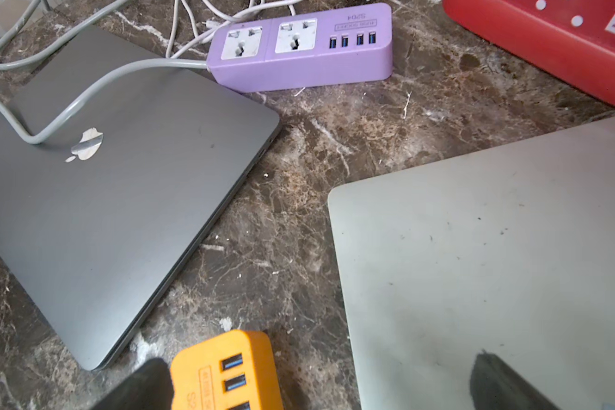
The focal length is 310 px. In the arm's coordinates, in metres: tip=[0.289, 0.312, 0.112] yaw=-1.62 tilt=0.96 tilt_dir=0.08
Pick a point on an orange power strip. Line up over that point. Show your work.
Orange power strip: at (230, 400)
Spot straight below the gripper: (352, 372)
Error right in the picture ≈ -0.061 m
Error up in the picture ≈ -0.013 m
Picture right, in the arm's axes = (cos(yaw), sin(yaw)) = (cos(-1.62), sin(-1.62)) = (-0.049, -0.999)
Picture up, in the arm's axes = (-sin(yaw), cos(yaw)) = (0.999, -0.049)
Move = error right × picture right + error up × picture up = -0.061 × (-0.049, -0.999) + (-0.013) × (0.999, -0.049) = (-0.010, 0.062) m
Goal = tip + move = (0.289, 0.312) + (-0.010, 0.062) = (0.279, 0.374) m
Length of the move = √((-0.010)² + 0.062²) = 0.063 m
Already lined up (within 0.02 m)? 0.063 ≥ 0.02, so no
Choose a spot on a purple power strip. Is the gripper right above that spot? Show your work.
Purple power strip: at (302, 48)
Spot straight below the gripper: (352, 372)
Error right in the picture ≈ -0.030 m
Error up in the picture ≈ 0.217 m
Picture right, in the arm's axes = (cos(yaw), sin(yaw)) = (cos(-1.62), sin(-1.62)) = (-0.049, -0.999)
Picture up, in the arm's axes = (-sin(yaw), cos(yaw)) = (0.999, -0.049)
Move = error right × picture right + error up × picture up = -0.030 × (-0.049, -0.999) + 0.217 × (0.999, -0.049) = (0.218, 0.019) m
Goal = tip + move = (0.289, 0.312) + (0.218, 0.019) = (0.507, 0.331) m
Length of the move = √(0.218² + 0.019²) = 0.219 m
Lined up (within 0.02 m)? 0.219 ≥ 0.02, so no
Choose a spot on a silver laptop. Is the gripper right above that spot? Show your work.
Silver laptop: at (550, 256)
Spot straight below the gripper: (352, 372)
Error right in the picture ≈ 0.113 m
Error up in the picture ≈ 0.054 m
Picture right, in the arm's axes = (cos(yaw), sin(yaw)) = (cos(-1.62), sin(-1.62)) = (-0.049, -0.999)
Picture up, in the arm's axes = (-sin(yaw), cos(yaw)) = (0.999, -0.049)
Move = error right × picture right + error up × picture up = 0.113 × (-0.049, -0.999) + 0.054 × (0.999, -0.049) = (0.048, -0.116) m
Goal = tip + move = (0.289, 0.312) + (0.048, -0.116) = (0.337, 0.196) m
Length of the move = √(0.048² + (-0.116)²) = 0.126 m
Lined up (within 0.02 m)? 0.126 ≥ 0.02, so no
